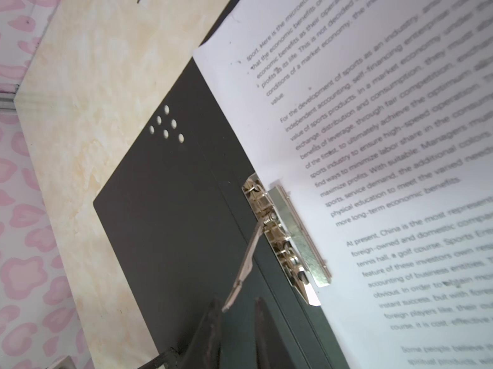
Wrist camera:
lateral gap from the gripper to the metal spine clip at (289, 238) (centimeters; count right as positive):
+4.1
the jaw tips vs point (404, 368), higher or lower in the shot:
higher
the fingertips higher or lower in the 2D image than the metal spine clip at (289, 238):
lower
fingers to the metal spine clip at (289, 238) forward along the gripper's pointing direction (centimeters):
6.1
